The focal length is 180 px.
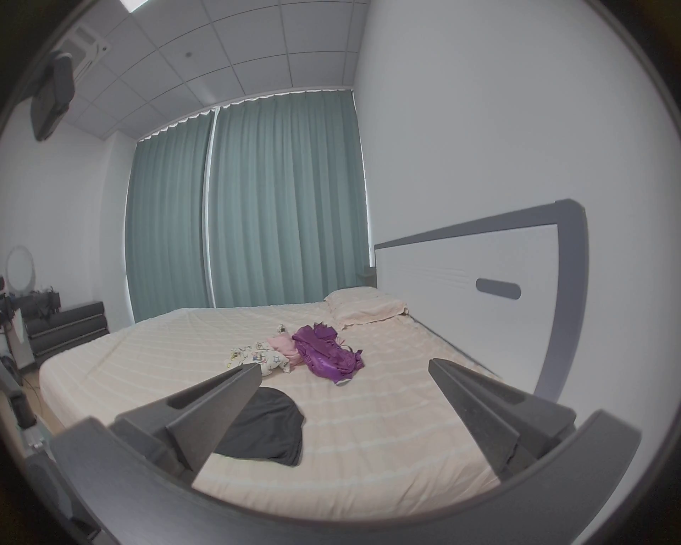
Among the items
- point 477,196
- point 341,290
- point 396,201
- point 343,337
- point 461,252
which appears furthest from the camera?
point 341,290

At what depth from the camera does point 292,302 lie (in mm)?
1901

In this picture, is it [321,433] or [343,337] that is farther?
[343,337]

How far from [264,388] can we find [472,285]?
2.235 ft

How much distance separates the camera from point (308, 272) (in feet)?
6.252

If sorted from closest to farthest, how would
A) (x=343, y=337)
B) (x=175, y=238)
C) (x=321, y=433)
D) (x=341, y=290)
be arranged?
(x=321, y=433), (x=343, y=337), (x=341, y=290), (x=175, y=238)

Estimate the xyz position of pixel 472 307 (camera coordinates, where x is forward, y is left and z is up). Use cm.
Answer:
(49.3, -41.2, -10.7)

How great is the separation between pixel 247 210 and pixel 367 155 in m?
1.364

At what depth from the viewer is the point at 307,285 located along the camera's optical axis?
1917 millimetres

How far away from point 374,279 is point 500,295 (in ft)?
4.265

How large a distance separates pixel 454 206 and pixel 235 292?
207.0 cm

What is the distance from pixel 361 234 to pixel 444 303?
1391mm

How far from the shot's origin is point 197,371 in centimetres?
53.2

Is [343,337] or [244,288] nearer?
[343,337]

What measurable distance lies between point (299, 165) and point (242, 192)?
0.690 meters

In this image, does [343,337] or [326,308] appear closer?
[343,337]

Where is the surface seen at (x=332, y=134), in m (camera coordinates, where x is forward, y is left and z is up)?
(1.788, 0.087, 1.571)

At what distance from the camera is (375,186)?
150.3cm

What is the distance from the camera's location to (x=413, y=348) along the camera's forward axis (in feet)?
2.195

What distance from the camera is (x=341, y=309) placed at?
40.46 inches

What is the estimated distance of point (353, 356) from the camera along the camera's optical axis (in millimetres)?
593

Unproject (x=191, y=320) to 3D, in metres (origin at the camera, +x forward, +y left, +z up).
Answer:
(1.141, 1.128, -0.364)

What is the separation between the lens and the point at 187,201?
5.572 feet
